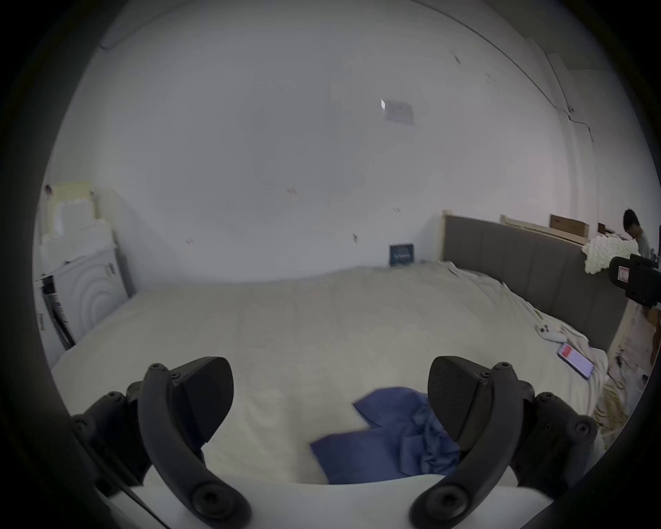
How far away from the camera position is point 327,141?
93.5 cm

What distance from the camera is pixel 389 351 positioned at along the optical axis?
18.98 inches

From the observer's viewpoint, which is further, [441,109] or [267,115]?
[441,109]

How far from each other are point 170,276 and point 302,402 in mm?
1183

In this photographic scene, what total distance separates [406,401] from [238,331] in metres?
0.538

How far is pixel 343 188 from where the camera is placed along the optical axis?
40.66 inches

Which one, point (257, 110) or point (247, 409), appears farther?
point (257, 110)

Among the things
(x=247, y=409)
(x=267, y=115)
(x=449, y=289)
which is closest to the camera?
(x=247, y=409)

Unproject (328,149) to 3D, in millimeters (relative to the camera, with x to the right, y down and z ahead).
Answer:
(-15, -631, 952)

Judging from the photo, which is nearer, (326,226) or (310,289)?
(310,289)

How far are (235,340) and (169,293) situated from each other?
687 mm

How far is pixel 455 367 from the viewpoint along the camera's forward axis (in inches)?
2.64

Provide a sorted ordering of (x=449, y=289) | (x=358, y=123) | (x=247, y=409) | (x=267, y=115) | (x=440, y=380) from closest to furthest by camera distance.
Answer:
1. (x=440, y=380)
2. (x=247, y=409)
3. (x=449, y=289)
4. (x=267, y=115)
5. (x=358, y=123)

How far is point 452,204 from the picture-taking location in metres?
1.181

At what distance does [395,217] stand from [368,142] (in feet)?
1.593

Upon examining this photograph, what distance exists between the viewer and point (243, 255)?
1040 millimetres

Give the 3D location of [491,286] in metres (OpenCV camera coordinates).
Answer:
(0.738, 0.099, 0.700)

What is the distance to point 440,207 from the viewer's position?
1.170 m

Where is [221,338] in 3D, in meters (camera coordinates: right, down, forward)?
(-0.353, 0.238, 0.541)

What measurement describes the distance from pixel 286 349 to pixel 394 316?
368 millimetres

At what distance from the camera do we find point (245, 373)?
415 mm

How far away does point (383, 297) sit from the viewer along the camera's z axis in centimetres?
77.1

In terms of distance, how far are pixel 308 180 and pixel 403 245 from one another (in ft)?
2.312
